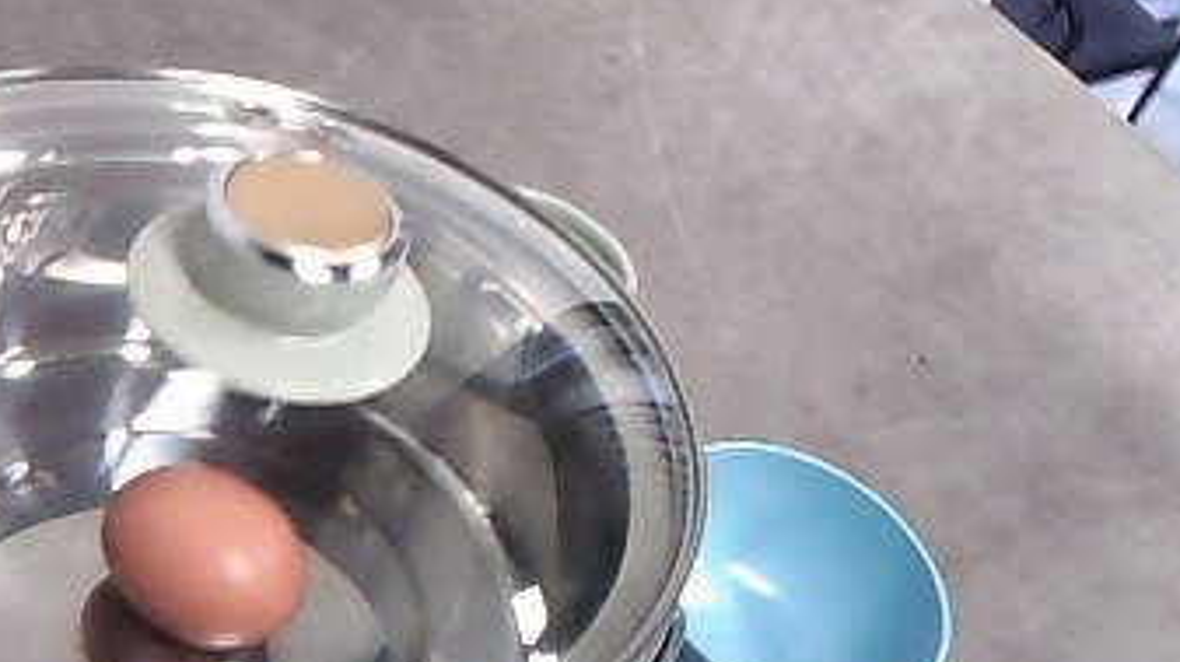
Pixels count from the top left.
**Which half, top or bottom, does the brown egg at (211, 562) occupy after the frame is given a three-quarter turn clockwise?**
Bottom.

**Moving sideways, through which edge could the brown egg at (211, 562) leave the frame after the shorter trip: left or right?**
Left.

